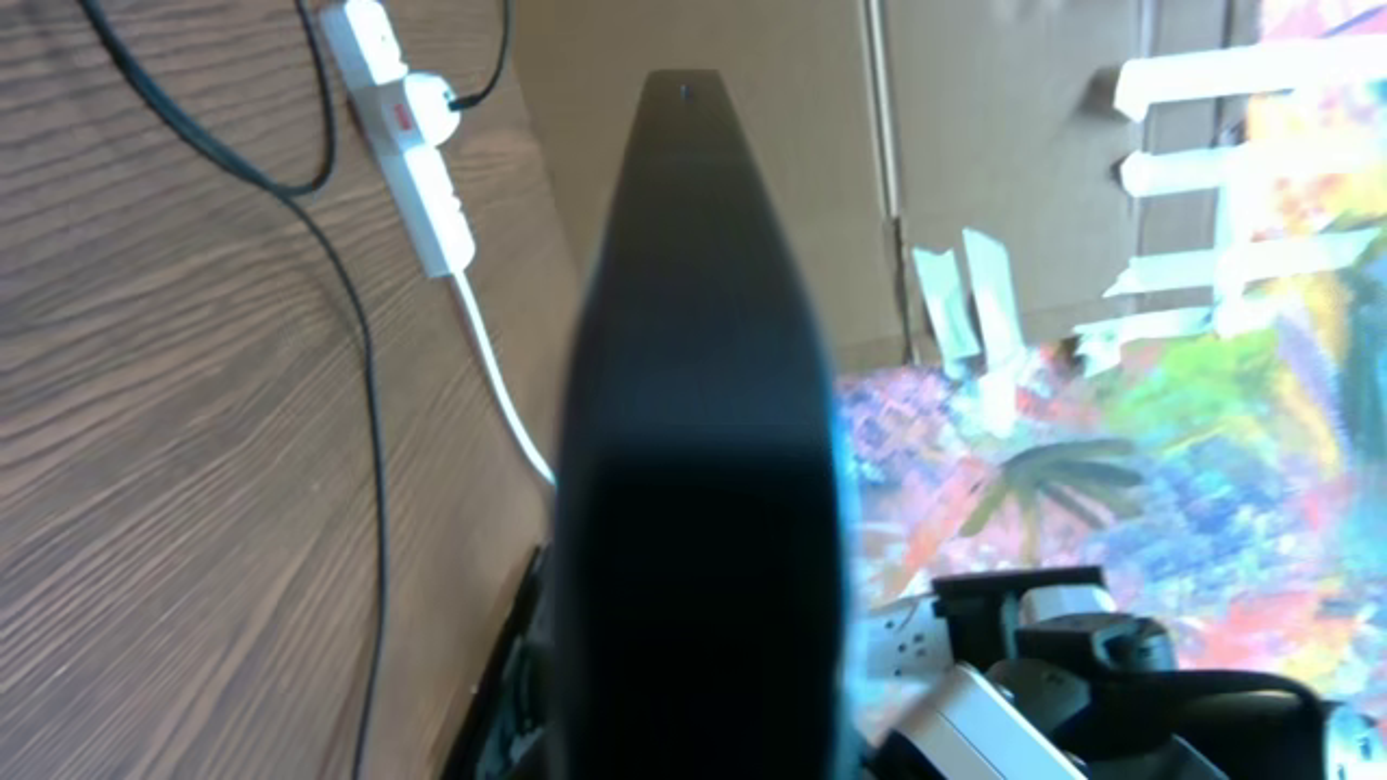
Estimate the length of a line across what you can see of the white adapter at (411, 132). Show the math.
True span ≈ 6.6 cm
Opposite edges: (374, 148), (456, 114)
Span in pixels = √((456 - 374)² + (148 - 114)²) = 89 px
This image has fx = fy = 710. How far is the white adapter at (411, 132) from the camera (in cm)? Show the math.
Distance from the camera = focal length · true span / span in pixels = 710 · 6.6 / 89 = 52.7 cm
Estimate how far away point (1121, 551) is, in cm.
117.3
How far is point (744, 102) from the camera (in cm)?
87.8
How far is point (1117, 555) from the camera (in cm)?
117.9
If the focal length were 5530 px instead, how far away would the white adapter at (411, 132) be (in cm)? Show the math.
Distance from the camera = focal length · true span / span in pixels = 5530 · 6.6 / 89 = 410.1 cm
